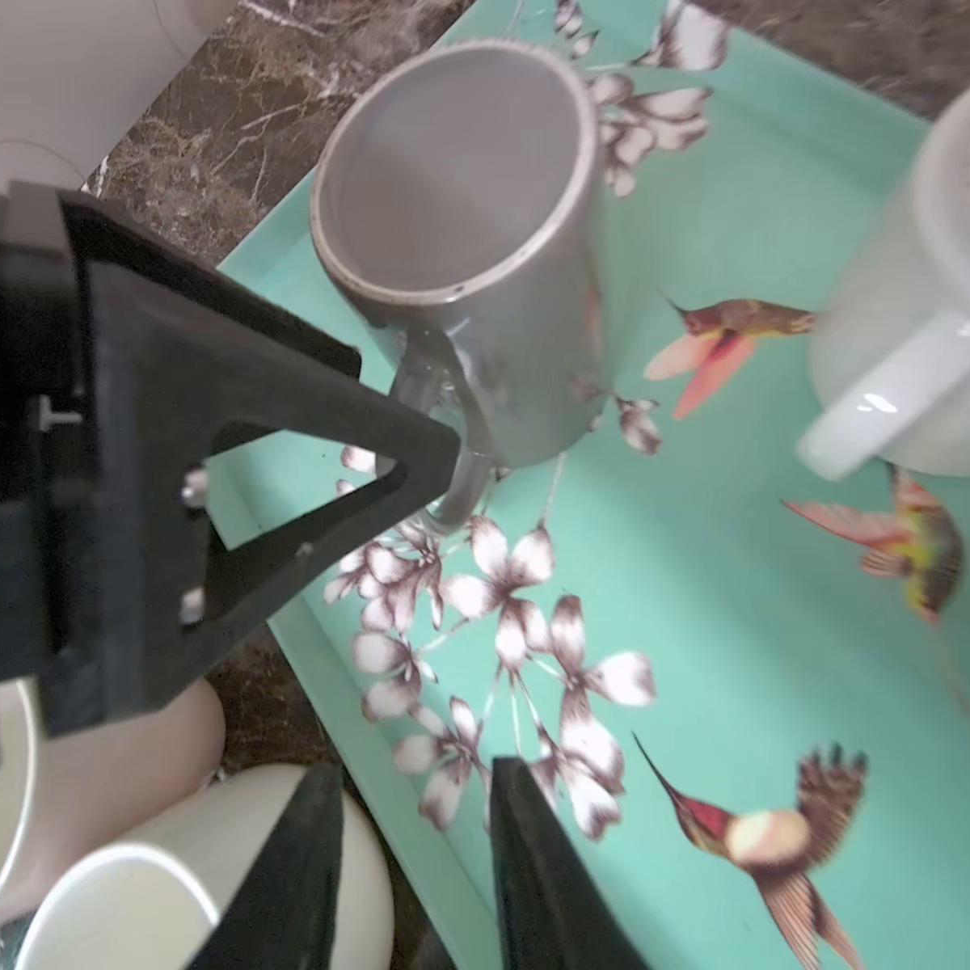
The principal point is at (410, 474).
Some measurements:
Q1. Assuming the axes x right, y down, z forward, what is the location of the grey mug in mm relative to the camera?
A1. (11, -34, 132)

